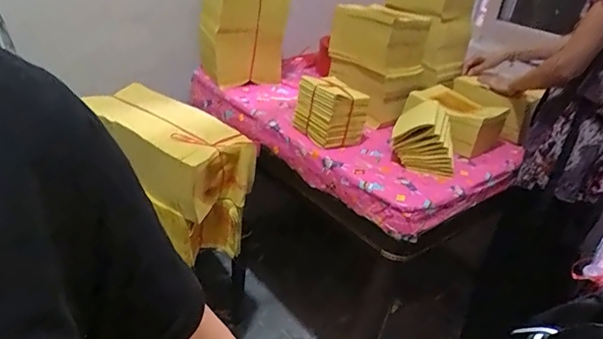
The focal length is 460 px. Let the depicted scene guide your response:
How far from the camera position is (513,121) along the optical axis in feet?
4.31

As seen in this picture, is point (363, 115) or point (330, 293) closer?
point (363, 115)

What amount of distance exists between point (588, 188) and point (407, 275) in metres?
0.93

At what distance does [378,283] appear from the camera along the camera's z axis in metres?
1.77

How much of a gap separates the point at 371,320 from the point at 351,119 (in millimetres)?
931

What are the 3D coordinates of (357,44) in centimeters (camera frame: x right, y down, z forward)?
(16.5, -36.5, 134.4)

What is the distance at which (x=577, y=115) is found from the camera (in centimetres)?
114.0

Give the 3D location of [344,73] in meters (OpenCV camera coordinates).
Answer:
(0.131, -0.296, 1.411)

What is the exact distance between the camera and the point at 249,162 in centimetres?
120.4

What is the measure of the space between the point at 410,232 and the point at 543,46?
1031 millimetres

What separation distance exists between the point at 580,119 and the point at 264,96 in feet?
2.94

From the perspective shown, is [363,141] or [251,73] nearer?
[363,141]

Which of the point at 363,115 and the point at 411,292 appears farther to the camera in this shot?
the point at 411,292

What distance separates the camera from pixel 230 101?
144.1cm

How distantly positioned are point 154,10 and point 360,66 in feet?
2.71

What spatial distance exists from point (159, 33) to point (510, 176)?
1.29 meters

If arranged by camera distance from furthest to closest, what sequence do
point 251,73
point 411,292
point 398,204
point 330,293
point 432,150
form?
point 330,293 → point 411,292 → point 251,73 → point 432,150 → point 398,204

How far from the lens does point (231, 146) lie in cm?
116.8

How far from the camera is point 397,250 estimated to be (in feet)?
3.41

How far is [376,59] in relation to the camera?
129.3 centimetres

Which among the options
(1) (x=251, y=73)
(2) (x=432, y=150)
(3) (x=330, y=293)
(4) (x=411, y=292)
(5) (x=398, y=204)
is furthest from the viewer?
(3) (x=330, y=293)

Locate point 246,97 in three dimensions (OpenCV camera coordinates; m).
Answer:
(-0.174, -0.226, 1.444)

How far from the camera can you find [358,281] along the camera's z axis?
71.78 inches
